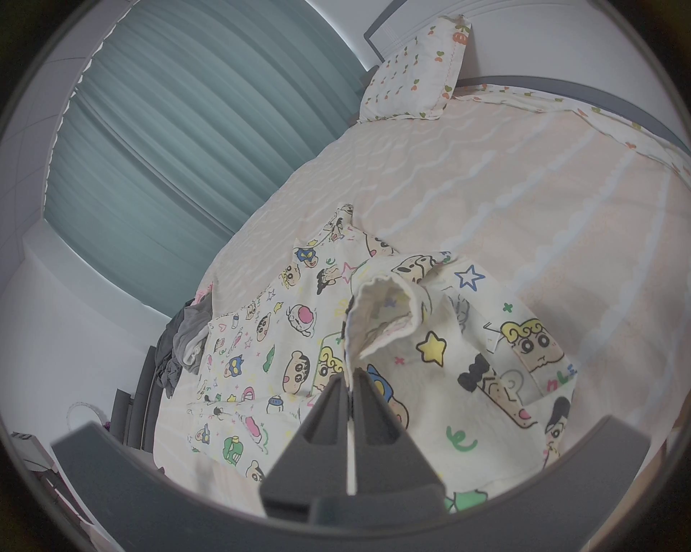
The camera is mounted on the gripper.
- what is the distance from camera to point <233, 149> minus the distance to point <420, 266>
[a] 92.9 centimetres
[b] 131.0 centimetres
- [a] 92.9 centimetres
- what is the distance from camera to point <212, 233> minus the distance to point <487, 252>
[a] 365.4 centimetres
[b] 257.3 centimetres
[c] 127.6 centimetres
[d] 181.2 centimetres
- [c] 127.6 centimetres
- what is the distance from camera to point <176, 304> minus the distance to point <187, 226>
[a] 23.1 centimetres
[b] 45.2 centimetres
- [b] 45.2 centimetres
